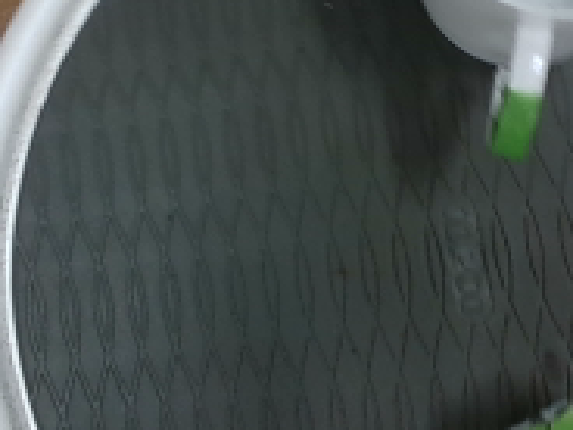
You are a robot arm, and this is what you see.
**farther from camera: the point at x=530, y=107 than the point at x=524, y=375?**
No.

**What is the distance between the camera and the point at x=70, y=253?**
Estimated at 28.8 centimetres.

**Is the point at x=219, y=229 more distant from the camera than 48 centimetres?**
No.

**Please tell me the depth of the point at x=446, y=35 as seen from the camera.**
About 28.2 centimetres from the camera.

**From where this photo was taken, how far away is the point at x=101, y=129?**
Roughly 29.1 centimetres from the viewpoint.

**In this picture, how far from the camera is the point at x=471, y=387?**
The depth is 27.7 centimetres.

